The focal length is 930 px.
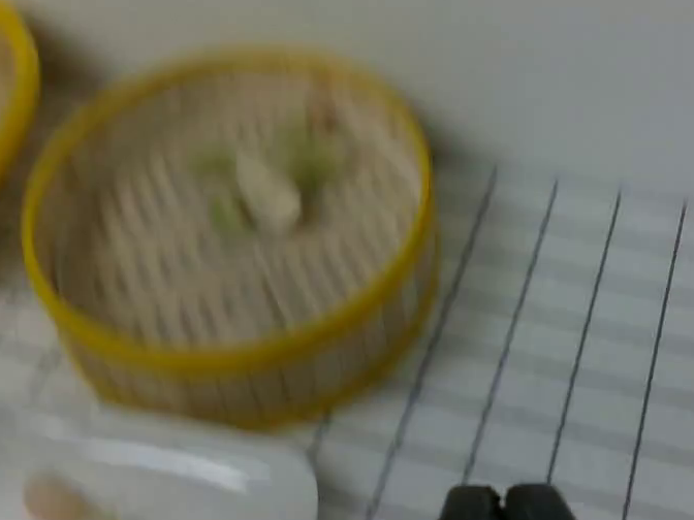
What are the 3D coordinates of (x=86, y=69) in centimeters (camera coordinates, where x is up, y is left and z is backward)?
(15.5, 21.1, -81.7)

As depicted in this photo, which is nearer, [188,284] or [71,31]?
[188,284]

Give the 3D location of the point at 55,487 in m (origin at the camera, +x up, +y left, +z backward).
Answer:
(-0.133, 0.168, -0.569)

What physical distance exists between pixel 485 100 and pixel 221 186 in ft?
0.640

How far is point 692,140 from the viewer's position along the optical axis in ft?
2.051

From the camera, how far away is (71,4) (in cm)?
76.4

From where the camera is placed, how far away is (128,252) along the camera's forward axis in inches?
24.94

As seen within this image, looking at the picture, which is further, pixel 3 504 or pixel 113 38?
pixel 113 38

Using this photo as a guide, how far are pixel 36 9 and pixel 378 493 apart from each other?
0.482 meters

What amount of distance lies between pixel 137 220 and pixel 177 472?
17.8 cm

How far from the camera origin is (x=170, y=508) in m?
0.550

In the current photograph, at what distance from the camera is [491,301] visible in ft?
2.053

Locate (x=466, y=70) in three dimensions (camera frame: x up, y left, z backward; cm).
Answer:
(13.2, -8.3, -65.7)

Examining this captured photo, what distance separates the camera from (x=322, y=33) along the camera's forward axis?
2.243 feet

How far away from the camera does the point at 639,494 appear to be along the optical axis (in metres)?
0.520

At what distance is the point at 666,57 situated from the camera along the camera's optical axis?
0.584 m

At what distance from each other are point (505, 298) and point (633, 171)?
14.3 centimetres

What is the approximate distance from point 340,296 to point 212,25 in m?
0.260

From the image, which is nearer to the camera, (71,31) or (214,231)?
(214,231)

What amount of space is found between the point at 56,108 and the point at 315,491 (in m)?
0.438

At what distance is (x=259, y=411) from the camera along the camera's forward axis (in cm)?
56.7
